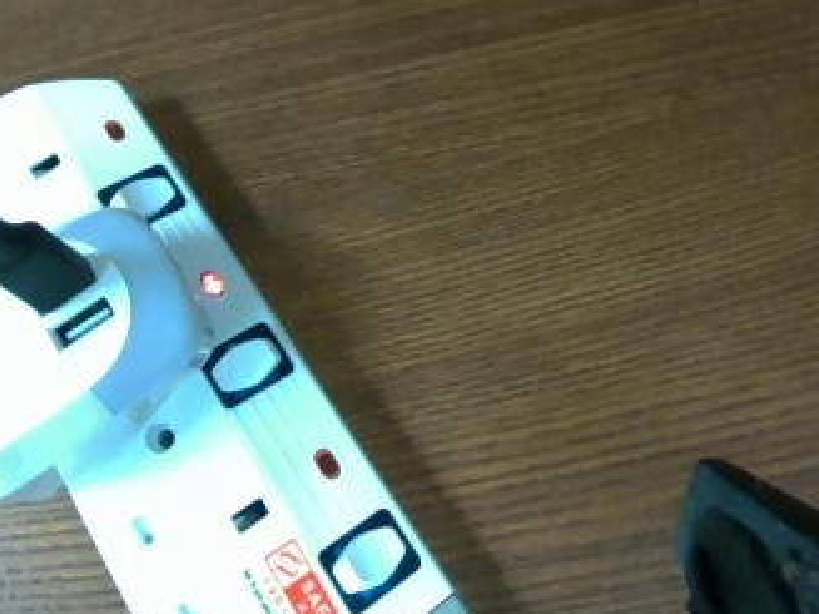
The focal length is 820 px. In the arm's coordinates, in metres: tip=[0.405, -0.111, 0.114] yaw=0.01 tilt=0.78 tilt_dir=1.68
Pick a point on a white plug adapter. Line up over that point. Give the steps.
White plug adapter: pixel (28, 389)
Spot straight below the gripper: (331, 496)
Gap right in the picture ≈ -0.064 m
Gap up in the picture ≈ 0.021 m
Picture right, in the arm's axes = (cos(yaw), sin(yaw)) = (cos(0.01), sin(0.01)) = (1.000, 0.010)
Picture up, in the arm's axes = (-sin(yaw), cos(yaw)) = (-0.010, 1.000)
Move = gap right * picture right + gap up * picture up = -0.064 * (1.000, 0.010) + 0.021 * (-0.010, 1.000) = (-0.064, 0.020) m
Goal = tip + move = (0.405, -0.111) + (-0.064, 0.020) = (0.341, -0.091) m
Length of the move = sqrt((-0.064)^2 + 0.020^2) = 0.067 m
Lined up before the move (within 0.02 m)? 0.067 >= 0.02, so no
